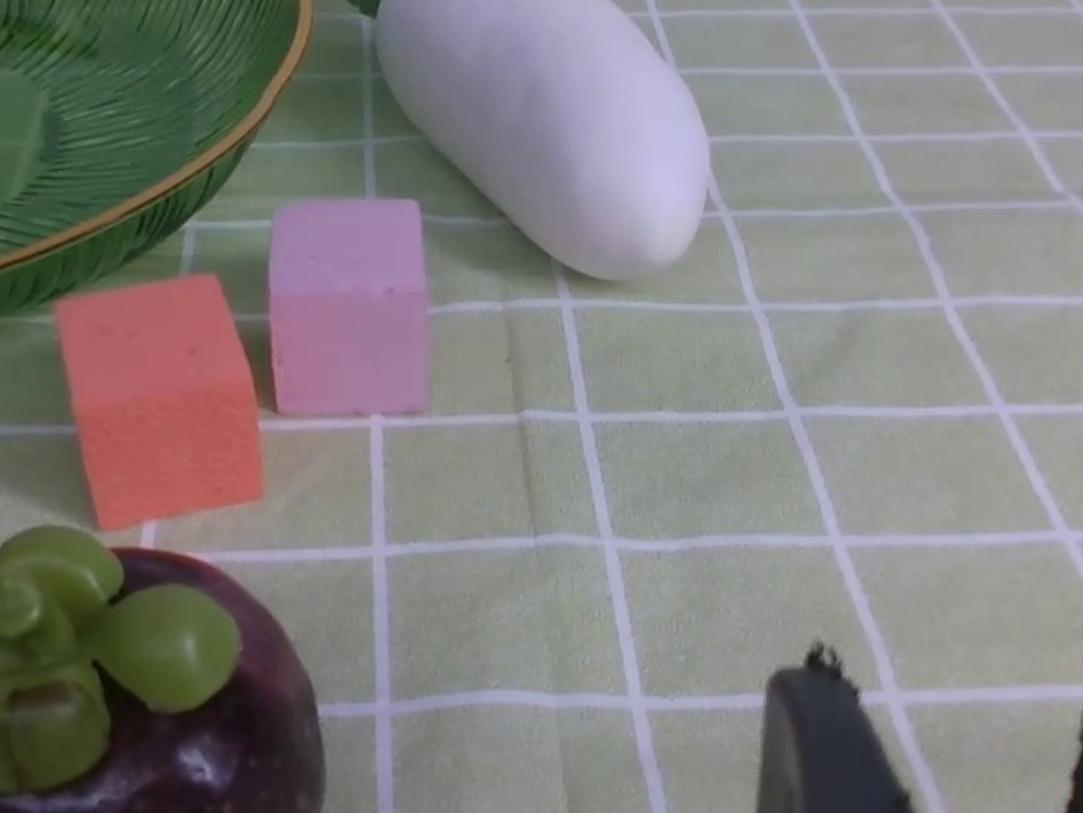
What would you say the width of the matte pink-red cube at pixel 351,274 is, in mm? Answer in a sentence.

The span of the matte pink-red cube at pixel 351,274 from edge to edge is 33 millimetres.

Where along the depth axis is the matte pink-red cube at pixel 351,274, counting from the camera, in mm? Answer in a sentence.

The range from the camera to the matte pink-red cube at pixel 351,274 is 295 millimetres.

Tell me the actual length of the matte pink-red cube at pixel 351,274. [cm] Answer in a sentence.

The true length of the matte pink-red cube at pixel 351,274, not its pixel size, is 4.7 centimetres.

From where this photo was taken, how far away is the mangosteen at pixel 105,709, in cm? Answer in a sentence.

Looking through the camera, the mangosteen at pixel 105,709 is about 19.2 centimetres away.

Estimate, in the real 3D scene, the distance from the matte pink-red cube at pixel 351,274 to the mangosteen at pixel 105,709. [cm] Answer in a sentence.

The real-world distance between the matte pink-red cube at pixel 351,274 and the mangosteen at pixel 105,709 is approximately 12.9 centimetres.

